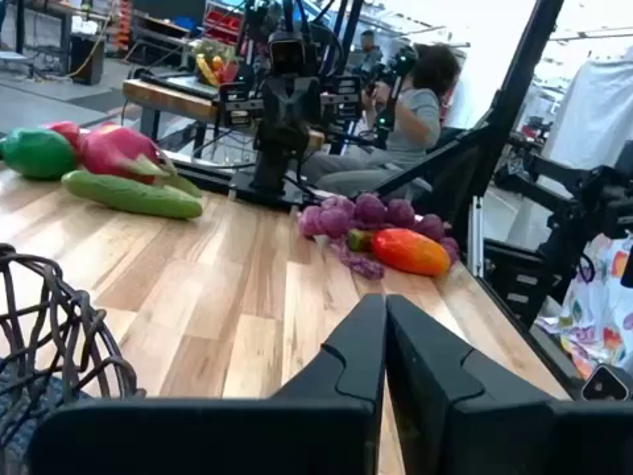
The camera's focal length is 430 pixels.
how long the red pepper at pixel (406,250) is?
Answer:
4.7 inches
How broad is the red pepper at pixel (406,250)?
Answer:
2.3 inches
